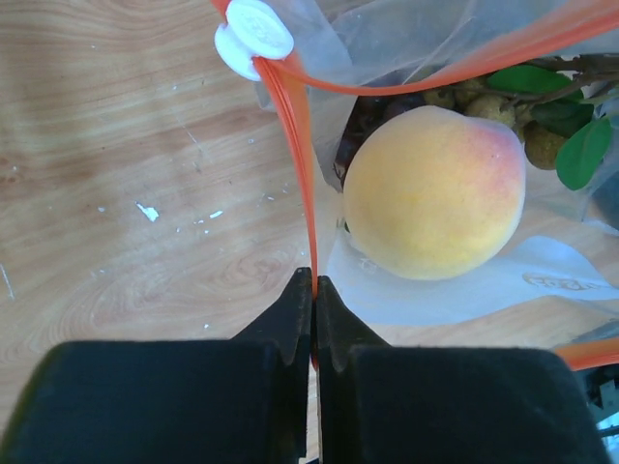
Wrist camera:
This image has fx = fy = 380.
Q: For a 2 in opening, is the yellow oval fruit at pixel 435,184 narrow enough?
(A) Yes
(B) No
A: (B) No
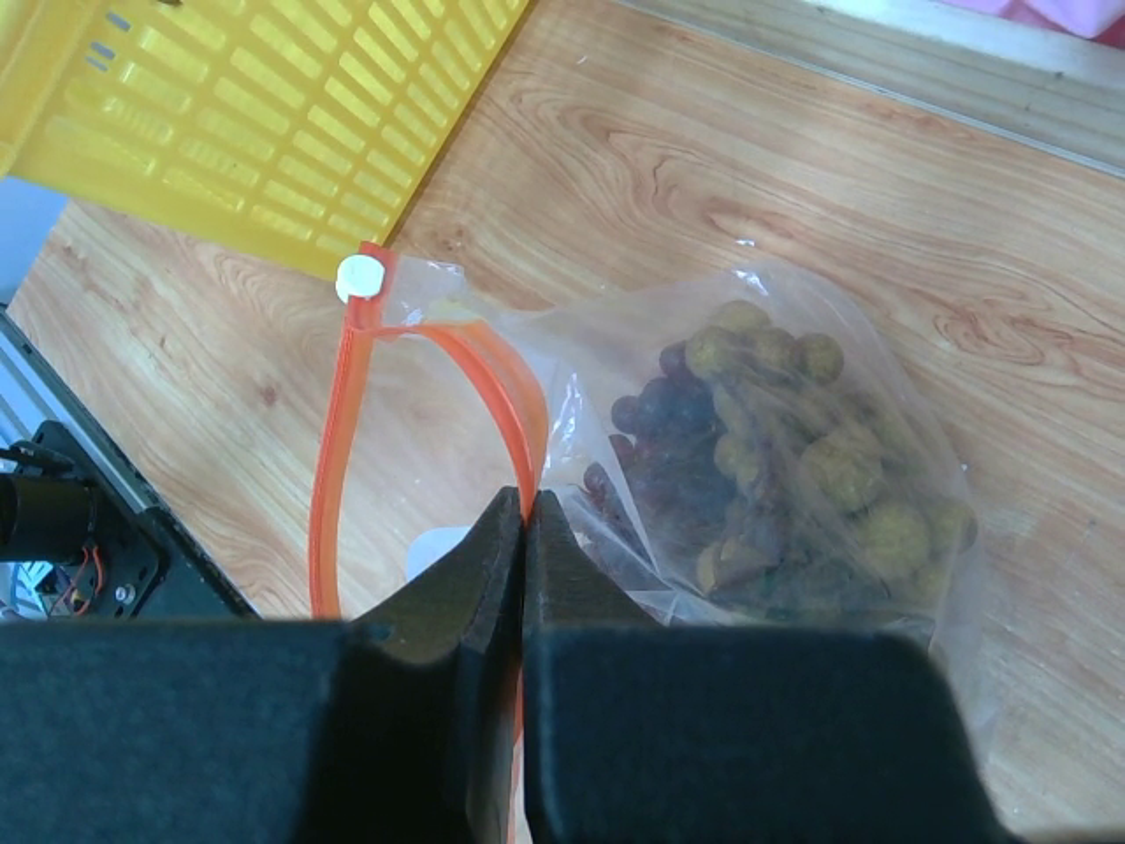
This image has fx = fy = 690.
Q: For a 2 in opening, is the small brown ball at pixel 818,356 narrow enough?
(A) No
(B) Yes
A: (B) Yes
